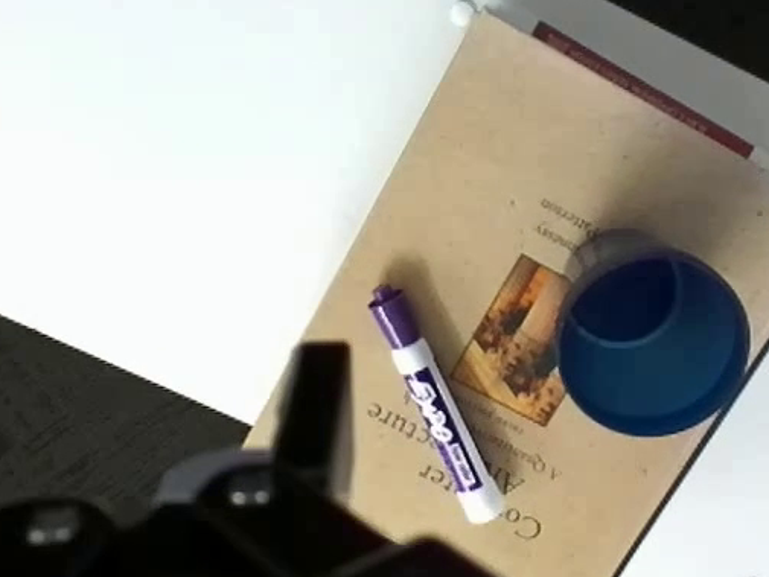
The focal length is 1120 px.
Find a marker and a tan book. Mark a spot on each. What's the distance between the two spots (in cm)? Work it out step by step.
Marker: pixel (477, 490), depth ≈ 52.0 cm
Tan book: pixel (544, 160), depth ≈ 49.9 cm
Difference across the image ≈ 15.5 cm
Depth difference = 52.0 - 49.9 = 2.1 cm
Total distance = √(difference across the image² + depth difference²) = √(15.5² + 2.1²) = 15.6 cm
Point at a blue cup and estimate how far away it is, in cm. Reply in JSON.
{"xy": [654, 335], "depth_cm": 51.3}
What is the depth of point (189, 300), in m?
0.618
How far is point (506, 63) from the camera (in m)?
0.487
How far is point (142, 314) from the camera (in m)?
0.620
